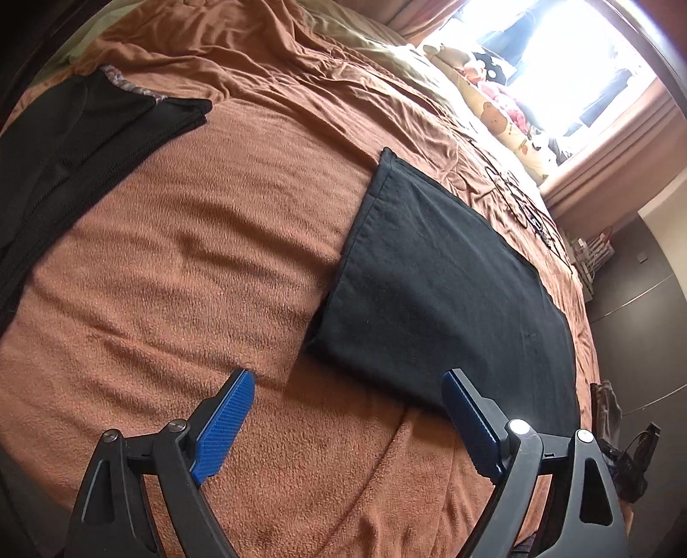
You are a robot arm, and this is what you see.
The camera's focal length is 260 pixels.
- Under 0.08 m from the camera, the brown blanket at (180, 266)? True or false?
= False
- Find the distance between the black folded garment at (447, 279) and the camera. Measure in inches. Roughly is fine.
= 11
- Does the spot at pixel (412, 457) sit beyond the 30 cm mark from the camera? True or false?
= False
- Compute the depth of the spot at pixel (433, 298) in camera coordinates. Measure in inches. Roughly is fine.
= 9
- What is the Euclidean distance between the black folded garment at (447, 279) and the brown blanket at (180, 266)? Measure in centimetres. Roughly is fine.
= 25
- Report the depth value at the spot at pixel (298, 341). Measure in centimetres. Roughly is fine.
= 16
